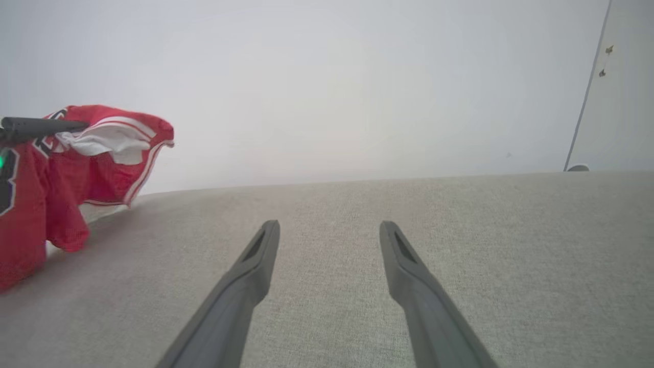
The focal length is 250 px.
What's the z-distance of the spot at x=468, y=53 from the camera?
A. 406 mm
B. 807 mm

A

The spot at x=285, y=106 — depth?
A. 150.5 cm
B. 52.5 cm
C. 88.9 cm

B

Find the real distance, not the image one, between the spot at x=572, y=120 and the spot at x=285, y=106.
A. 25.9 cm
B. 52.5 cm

B

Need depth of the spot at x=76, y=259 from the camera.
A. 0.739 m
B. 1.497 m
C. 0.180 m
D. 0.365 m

D

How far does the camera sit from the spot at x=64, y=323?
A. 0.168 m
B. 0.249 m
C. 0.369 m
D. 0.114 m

B

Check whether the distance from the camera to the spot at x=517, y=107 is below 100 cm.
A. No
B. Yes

B

